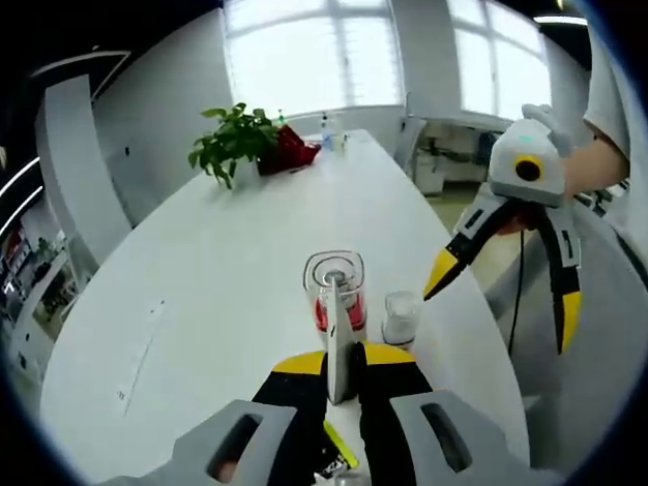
nearer the camera, the potted plant at (x=237, y=145) or the white table at (x=201, y=274)	The white table
depth at pixel (x=438, y=124)	1.69 meters
depth to pixel (x=315, y=108)	1.96 meters
pixel (x=472, y=149) camera distance	1.80 meters
pixel (x=204, y=357) observed depth	0.26 meters
distance from camera to pixel (x=263, y=335)	0.29 meters
